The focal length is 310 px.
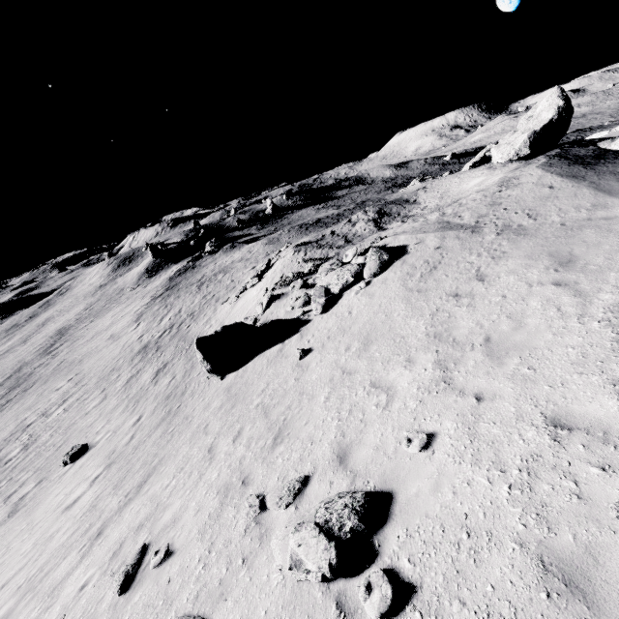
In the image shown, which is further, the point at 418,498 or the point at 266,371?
the point at 266,371

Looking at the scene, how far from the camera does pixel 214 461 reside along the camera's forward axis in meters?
9.52

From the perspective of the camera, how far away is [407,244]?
14984 millimetres

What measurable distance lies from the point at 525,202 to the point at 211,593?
51.8ft

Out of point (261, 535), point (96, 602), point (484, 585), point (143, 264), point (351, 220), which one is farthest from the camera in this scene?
point (143, 264)

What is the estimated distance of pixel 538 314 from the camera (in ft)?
24.1

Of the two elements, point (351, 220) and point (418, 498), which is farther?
point (351, 220)

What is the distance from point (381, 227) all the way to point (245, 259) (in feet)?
82.1

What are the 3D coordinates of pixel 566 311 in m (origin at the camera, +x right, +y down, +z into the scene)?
(5.77, 0.05, 6.95)

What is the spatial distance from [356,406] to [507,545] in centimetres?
446

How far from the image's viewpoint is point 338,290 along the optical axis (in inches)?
587

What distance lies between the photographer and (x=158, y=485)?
10.4 metres

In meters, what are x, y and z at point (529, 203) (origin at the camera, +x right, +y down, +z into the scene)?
(8.78, -4.23, 12.35)

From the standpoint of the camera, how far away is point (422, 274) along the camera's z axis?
12211mm

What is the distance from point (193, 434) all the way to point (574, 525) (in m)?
11.8

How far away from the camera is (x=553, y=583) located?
3.33 meters

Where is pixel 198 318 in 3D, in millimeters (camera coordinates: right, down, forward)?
(-9974, 828, 27875)

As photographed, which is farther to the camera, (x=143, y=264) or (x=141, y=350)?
(x=143, y=264)

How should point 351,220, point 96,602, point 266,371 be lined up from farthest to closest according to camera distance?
point 351,220 > point 266,371 > point 96,602

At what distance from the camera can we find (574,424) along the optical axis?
4.69 m

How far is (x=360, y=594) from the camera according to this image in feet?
13.8

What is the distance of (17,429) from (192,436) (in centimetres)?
2491

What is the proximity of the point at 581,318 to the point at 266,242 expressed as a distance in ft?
144
